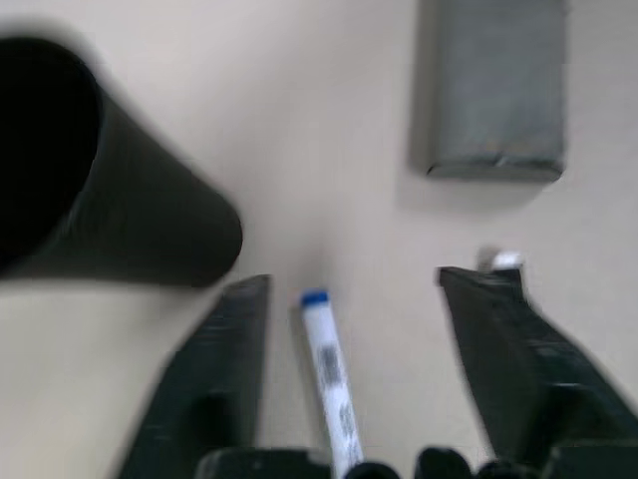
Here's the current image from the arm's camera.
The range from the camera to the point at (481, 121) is 17 centimeters.
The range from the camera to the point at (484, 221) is 18 centimeters.
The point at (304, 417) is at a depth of 19 centimeters.
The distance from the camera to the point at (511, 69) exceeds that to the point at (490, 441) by 10 centimeters.
